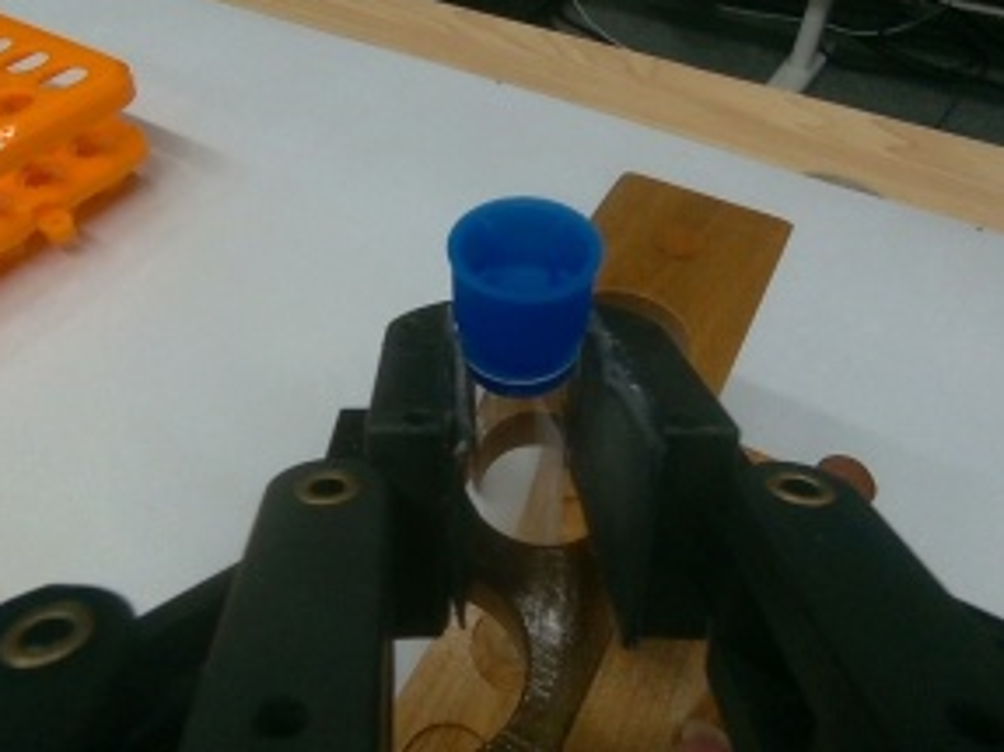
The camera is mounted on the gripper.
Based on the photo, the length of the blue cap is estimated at 20mm.
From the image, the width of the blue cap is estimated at 12mm.
